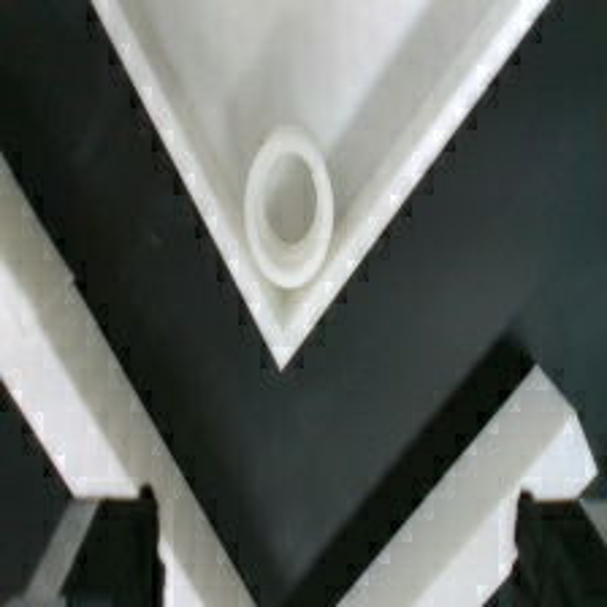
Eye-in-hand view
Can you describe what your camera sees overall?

A white tray with raised edges points one corner towards the middle of the view, and a hollow white ring-shaped piece sits inside that corner. Pale bars run diagonally across the lower left and lower right over a dark surface. Dark gripper tips show at the bottom edge on both sides.

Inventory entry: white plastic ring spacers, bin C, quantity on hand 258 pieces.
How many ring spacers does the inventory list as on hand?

The inventory lists 258 pieces on hand.

Out of the spot at (144, 85) and the spot at (218, 299), which is closer in?

the spot at (144, 85)

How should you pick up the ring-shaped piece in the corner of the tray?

Close your fingers gently on its outer wall, taking care not to bump the tray's raised edges.

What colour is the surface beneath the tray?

Dark grey, nearly black

quick q: the spot at (207, 155) farther from cam than the spot at (583, 375)? Write 1 for yes and 0 for no.

0

How far back from the lens is the spot at (432, 36)? Roughly is fine. Say it as you would aloud.

seven inches

